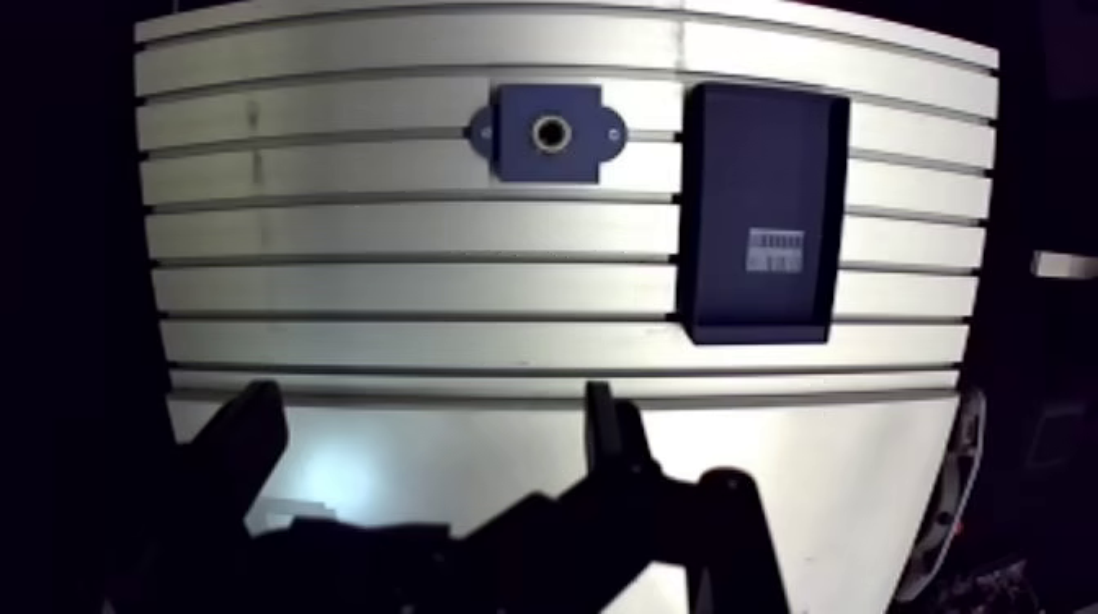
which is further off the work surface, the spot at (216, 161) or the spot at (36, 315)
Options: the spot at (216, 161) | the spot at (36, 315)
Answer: the spot at (36, 315)
